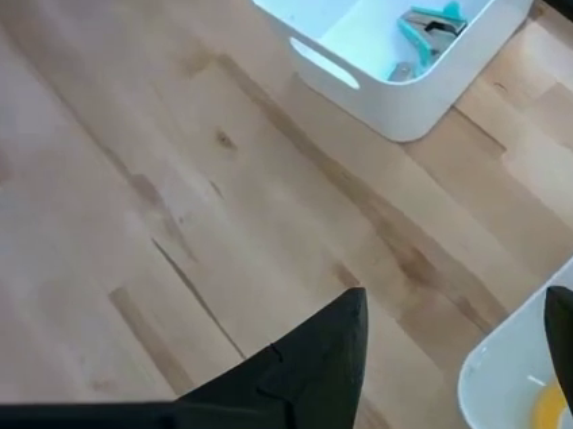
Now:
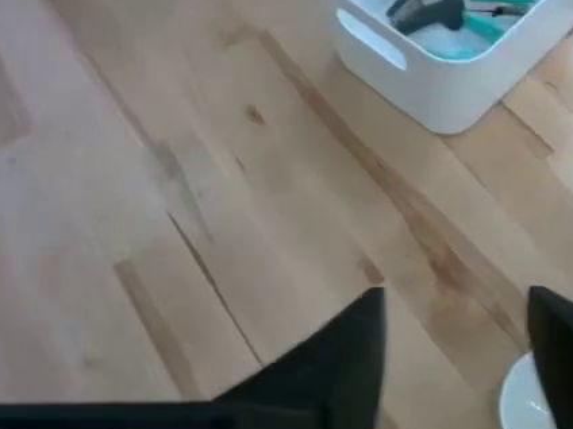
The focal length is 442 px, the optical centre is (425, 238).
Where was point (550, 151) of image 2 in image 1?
[503, 149]
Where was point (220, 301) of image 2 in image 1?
[211, 317]
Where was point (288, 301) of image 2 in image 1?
[273, 312]
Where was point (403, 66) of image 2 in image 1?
[356, 86]
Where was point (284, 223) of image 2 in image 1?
[262, 239]
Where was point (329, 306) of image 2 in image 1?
[310, 313]
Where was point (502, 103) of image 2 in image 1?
[455, 107]
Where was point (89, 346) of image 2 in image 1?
[95, 370]
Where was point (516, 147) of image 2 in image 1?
[471, 148]
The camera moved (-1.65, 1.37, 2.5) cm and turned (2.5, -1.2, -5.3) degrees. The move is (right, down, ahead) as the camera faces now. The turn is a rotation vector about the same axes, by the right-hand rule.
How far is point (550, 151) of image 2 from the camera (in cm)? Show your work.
Match in image 1: (503, 149)
Lens distortion: small
Corrected for the turn = (503, 149) rotated by (-2.5, 1.2, 5.3) degrees = (519, 177)
Shift in x = 519 - 550 = -31 px
Pixels from centre = 519 - 425 = 94 px
Depth = (focal length * move right - pixels from centre * move ahead) / shift = (442 * (-1.65) - 94 * 2.5) / (-31) = (-729.3 - 235) / (-31) = -964.3 / (-31) = 31.1 cm
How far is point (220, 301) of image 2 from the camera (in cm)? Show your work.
Match in image 1: (211, 317)
Lens distortion: small
Corrected for the turn = (211, 317) rotated by (-2.5, 1.2, 5.3) degrees = (213, 316)
Shift in y = 316 - 301 = 15 px
Pixels from centre = 316 - 238 = 78 px
Depth = (focal length * move down - pixels from centre * move ahead) / shift = (442 * 1.37 - 78 * 2.5) / 15 = (605.54 - 195) / 15 = 410.54 / 15 = 27.4 cm
